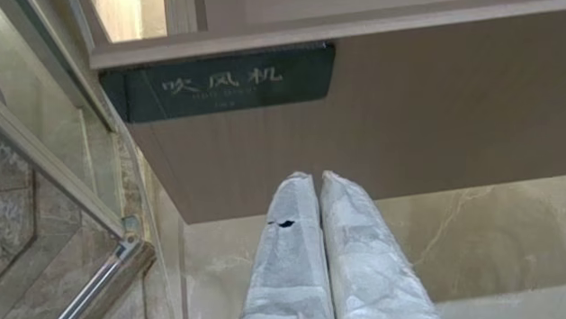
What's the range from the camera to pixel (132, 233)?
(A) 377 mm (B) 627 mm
(B) 627 mm
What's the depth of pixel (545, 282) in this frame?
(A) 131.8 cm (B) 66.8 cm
(B) 66.8 cm
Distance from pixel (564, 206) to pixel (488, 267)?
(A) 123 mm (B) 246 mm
(A) 123 mm
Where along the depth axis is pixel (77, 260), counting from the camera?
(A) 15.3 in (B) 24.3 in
(B) 24.3 in
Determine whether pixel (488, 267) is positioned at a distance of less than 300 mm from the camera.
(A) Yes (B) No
(B) No
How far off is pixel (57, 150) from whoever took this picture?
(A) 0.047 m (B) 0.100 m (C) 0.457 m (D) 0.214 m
(C) 0.457 m
